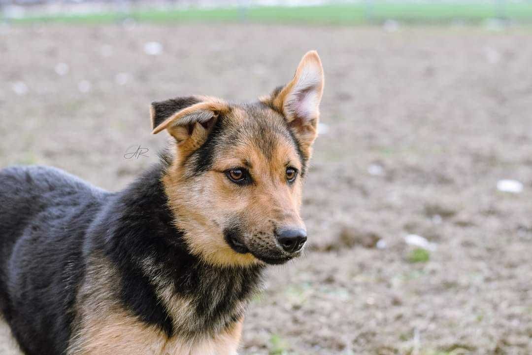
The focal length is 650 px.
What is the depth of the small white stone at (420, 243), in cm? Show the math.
Edge pixels: (403, 237), (436, 246)
True size ≈ 37.7 cm
Size in the image = √((436 − 403)² + (246 − 237)²) = 34 px
Depth = focal length × true size / size in the image = 650 × 37.7 / 34 = 720.7 cm
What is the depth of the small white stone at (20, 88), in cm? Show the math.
Edge pixels: (11, 88), (27, 88)
True size ≈ 31.8 cm
Size in the image = 27 − 11 = 16 px
Depth = focal length × true size / size in the image = 650 × 31.8 / 16 = 1291.9 cm
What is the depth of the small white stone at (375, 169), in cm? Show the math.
Edge pixels: (367, 169), (383, 169)
True size ≈ 24.4 cm
Size in the image = 383 − 367 = 16 px
Depth = focal length × true size / size in the image = 650 × 24.4 / 16 = 991.2 cm
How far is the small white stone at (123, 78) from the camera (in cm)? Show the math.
Edge pixels: (114, 78), (130, 78)
True size ≈ 34.0 cm
Size in the image = 130 − 114 = 16 px
Depth = focal length × true size / size in the image = 650 × 34.0 / 16 = 1381.2 cm
